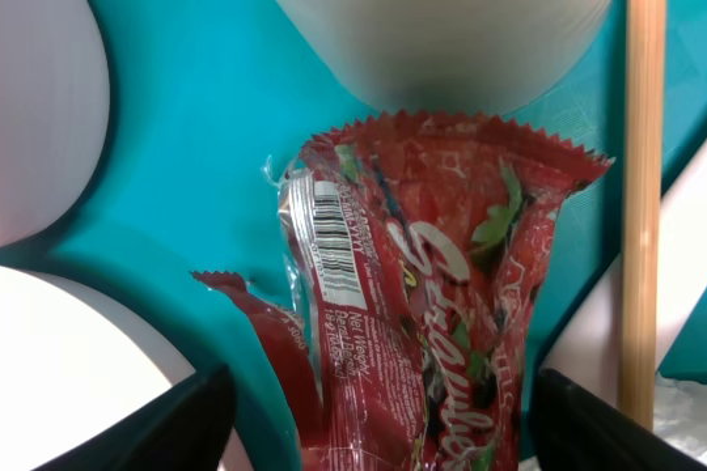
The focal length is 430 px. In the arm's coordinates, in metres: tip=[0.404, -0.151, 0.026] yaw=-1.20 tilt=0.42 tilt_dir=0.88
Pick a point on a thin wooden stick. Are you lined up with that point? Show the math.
Thin wooden stick: at (642, 196)
Going straight down, the gripper lands at: (387, 372)
Error right in the picture ≈ 0.054 m
Error up in the picture ≈ 0.043 m
Picture right, in the arm's axes = (cos(yaw), sin(yaw)) = (cos(-1.20), sin(-1.20)) = (0.362, -0.932)
Picture up, in the arm's axes = (-sin(yaw), cos(yaw)) = (0.932, 0.362)
Move = error right · picture right + error up · picture up = 0.054 · (0.362, -0.932) + 0.043 · (0.932, 0.362) = (0.060, -0.035) m
Goal = tip + move = (0.404, -0.151) + (0.060, -0.035) = (0.464, -0.186) m
Length of the move = √(0.060² + (-0.035)²) = 0.069 m
Lined up (within 0.02 m)? 0.069 ≥ 0.02, so no
